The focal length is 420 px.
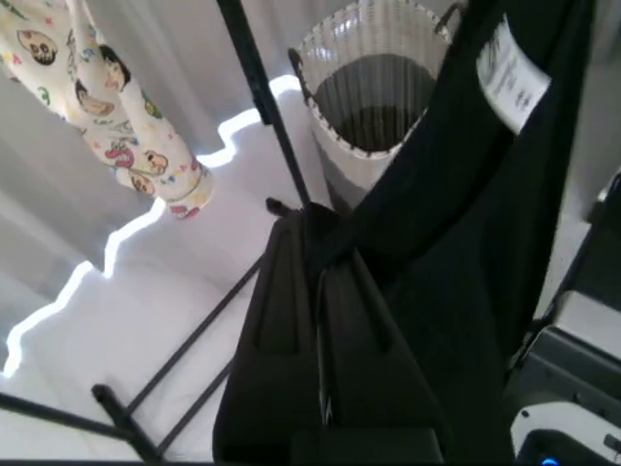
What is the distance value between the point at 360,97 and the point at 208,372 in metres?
0.858

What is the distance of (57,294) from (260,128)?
885mm

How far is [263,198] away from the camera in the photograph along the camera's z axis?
1333mm

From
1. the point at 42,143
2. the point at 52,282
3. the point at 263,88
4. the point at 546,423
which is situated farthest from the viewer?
the point at 52,282

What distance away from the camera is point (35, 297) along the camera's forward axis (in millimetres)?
1235

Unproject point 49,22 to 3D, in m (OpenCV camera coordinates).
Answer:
(-0.295, -0.239, 0.448)

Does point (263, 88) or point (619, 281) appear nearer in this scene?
point (619, 281)

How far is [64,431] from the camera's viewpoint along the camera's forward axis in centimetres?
101.7

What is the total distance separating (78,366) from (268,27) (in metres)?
1.252

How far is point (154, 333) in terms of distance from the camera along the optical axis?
1134 millimetres

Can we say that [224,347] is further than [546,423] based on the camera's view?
Yes

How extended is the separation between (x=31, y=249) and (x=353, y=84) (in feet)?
3.443

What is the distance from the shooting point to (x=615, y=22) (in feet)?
4.206

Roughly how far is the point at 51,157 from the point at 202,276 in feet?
1.752

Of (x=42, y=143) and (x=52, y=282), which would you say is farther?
(x=52, y=282)

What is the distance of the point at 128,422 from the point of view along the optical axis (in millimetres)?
985

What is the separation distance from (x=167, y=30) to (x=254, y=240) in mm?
661

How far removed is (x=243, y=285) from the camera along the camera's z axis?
1.169 meters

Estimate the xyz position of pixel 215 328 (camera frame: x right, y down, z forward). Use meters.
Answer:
(-0.258, 0.256, 1.109)

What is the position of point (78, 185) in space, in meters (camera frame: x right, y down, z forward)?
(-0.692, -0.140, 1.190)

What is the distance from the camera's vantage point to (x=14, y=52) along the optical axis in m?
0.453

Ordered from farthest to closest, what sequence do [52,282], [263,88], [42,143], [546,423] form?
[52,282] → [42,143] → [263,88] → [546,423]

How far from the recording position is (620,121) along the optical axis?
4.095 ft
